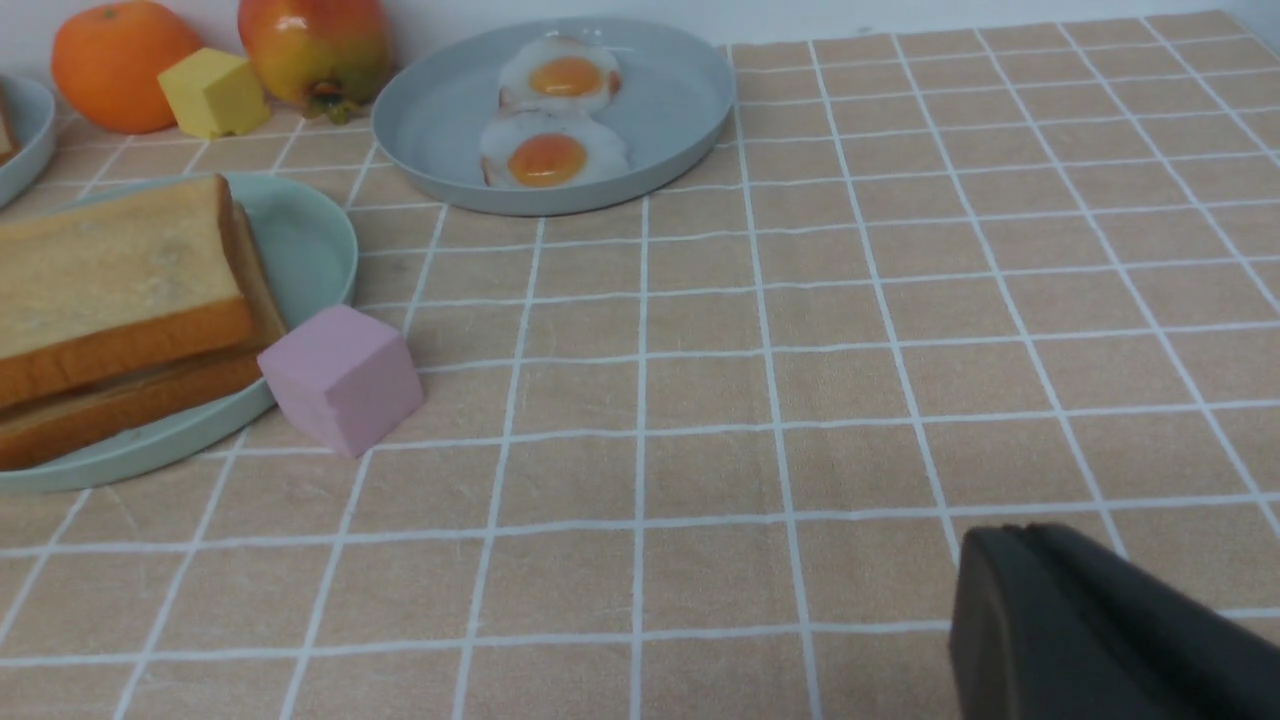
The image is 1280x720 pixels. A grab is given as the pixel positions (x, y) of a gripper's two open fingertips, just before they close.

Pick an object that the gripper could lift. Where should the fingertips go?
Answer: [[283, 469], [412, 337]]

